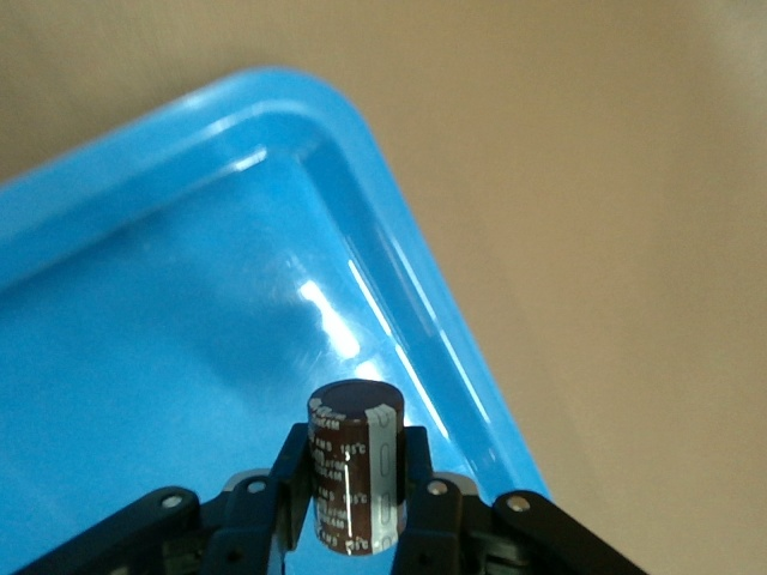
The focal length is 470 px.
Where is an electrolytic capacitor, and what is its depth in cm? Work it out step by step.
Position in the image: (352, 465)
Opposite edges: (313, 468), (403, 468)
Size in the image = 403 - 313 = 90 px
Actual size ≈ 2.6 cm
Distance from the camera = focal length * actual size / size in the image = 470 * 2.6 / 90 = 13.6 cm
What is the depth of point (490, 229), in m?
0.234
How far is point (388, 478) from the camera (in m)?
0.135
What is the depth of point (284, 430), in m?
0.209
